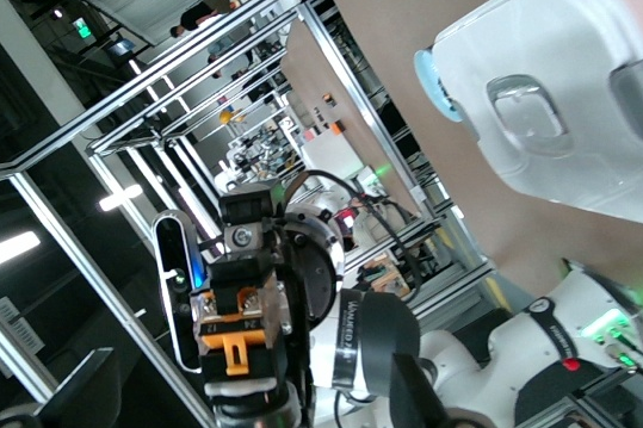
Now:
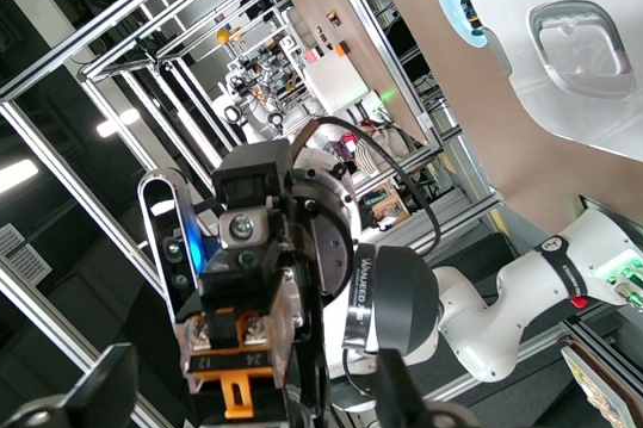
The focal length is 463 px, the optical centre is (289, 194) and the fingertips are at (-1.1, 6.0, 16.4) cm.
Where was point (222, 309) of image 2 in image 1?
[226, 288]
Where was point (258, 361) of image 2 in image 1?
[253, 325]
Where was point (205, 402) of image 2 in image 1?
[211, 362]
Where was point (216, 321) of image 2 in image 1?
[222, 293]
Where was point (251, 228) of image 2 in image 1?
[249, 237]
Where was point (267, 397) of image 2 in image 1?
[260, 357]
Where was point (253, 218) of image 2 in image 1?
[251, 230]
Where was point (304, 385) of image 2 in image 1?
[290, 373]
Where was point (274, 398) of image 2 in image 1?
[265, 358]
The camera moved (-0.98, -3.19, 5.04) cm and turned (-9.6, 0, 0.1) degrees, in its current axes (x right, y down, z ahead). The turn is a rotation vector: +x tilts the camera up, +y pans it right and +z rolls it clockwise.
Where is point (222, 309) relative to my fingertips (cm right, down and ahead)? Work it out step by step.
Same point in image 1: (226, 288)
Lens distortion: small
With the camera's turn undone = (226, 288) rotated by (9.6, 0, -0.1) degrees = (227, 209)
Shift in y = 209 - 309 = -100 px
Pixels from centre = 209 - 194 = 15 px
Depth = (focal length * move down - pixels from centre * move ahead) / shift = (463 * (-3.19) - 15 * 5.04) / (-100) = (-1476.97 - 75.6) / (-100) = -1552.57 / (-100) = 15.5 cm
Right of the camera = (x - centre x) * depth / focal length = (222 - 289) * 15.5 / 463 = -2.2 cm
Down from the camera = (y - centre y) * depth / focal length = (309 - 194) * 15.5 / 463 = 3.8 cm
Offset = (right, down, depth) - fingertips = (-2.2, 3.8, 15.5) - (-1.1, 6.0, 16.4) = (-1.1, -2.2, -0.9) cm
Between the fingers? no
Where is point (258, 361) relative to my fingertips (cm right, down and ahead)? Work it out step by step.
Same point in image 1: (253, 325)
Lens distortion: small
With the camera's turn undone = (253, 325) rotated by (9.6, 0, -0.1) degrees = (254, 244)
Shift in y = 244 - 361 = -117 px
Pixels from centre = 244 - 194 = 50 px
Depth = (focal length * move down - pixels from centre * move ahead) / shift = (463 * (-3.19) - 50 * 5.04) / (-117) = (-1476.97 - 252) / (-117) = -1728.97 / (-117) = 14.8 cm
Right of the camera = (x - centre x) * depth / focal length = (258 - 289) * 14.8 / 463 = -1.0 cm
Down from the camera = (y - centre y) * depth / focal length = (361 - 194) * 14.8 / 463 = 5.3 cm
Offset = (right, down, depth) - fingertips = (-1.0, 5.3, 14.8) - (-1.1, 6.0, 16.4) = (0.1, -0.7, -1.6) cm
Between the fingers? yes
